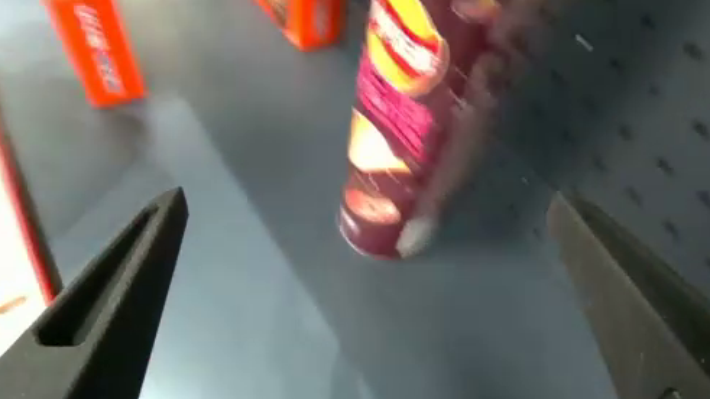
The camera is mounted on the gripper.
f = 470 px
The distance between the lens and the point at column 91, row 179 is 33.6 centimeters.
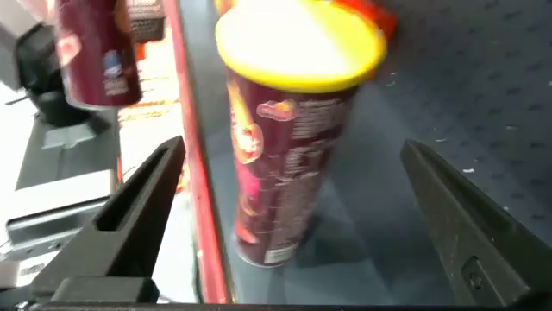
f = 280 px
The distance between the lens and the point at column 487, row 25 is 28.4 centimeters.
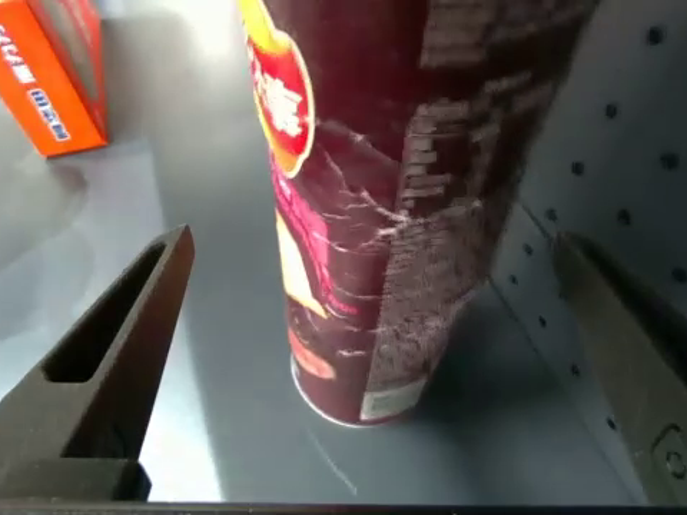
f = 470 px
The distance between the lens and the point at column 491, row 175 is 8.4 centimeters.
